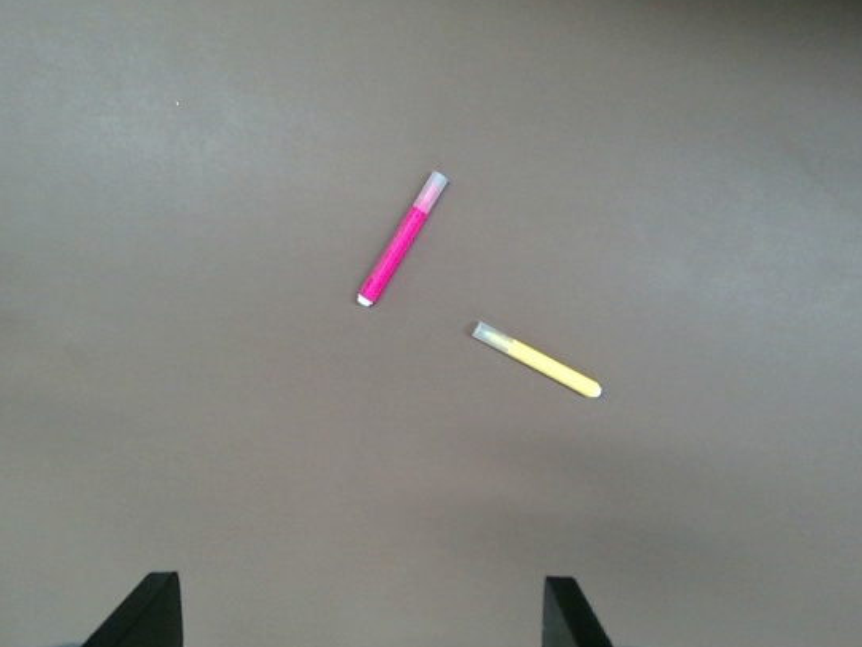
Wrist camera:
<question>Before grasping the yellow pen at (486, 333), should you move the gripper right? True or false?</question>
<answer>True</answer>
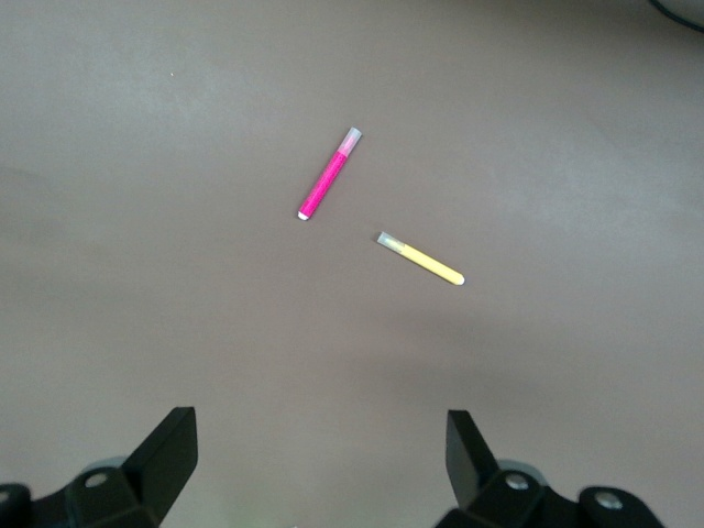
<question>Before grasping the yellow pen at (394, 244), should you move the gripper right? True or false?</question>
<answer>True</answer>
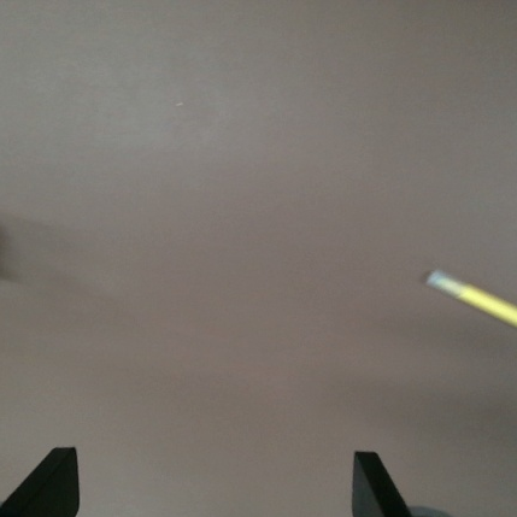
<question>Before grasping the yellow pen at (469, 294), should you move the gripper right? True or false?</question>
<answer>True</answer>
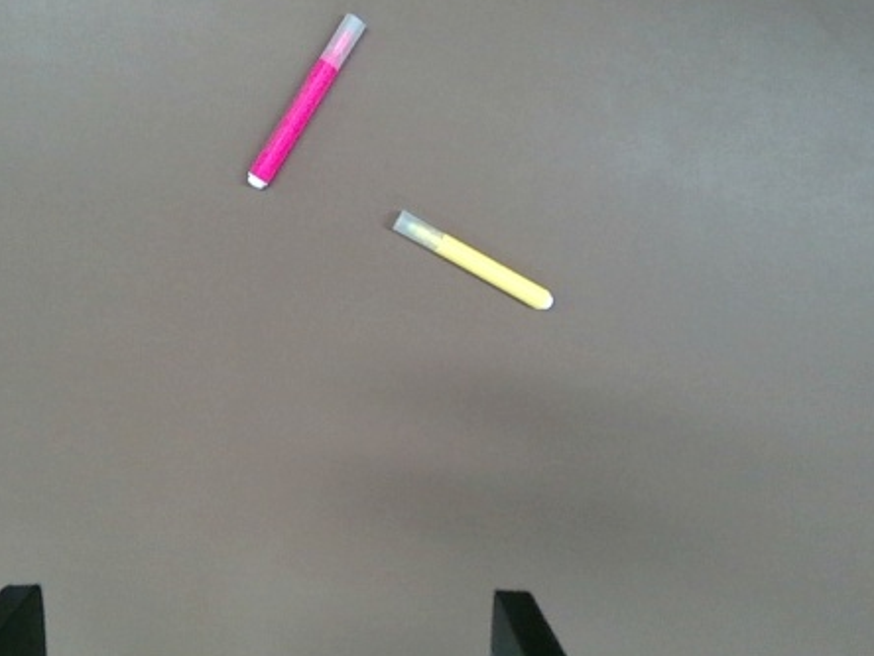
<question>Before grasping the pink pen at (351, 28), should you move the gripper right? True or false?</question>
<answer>True</answer>
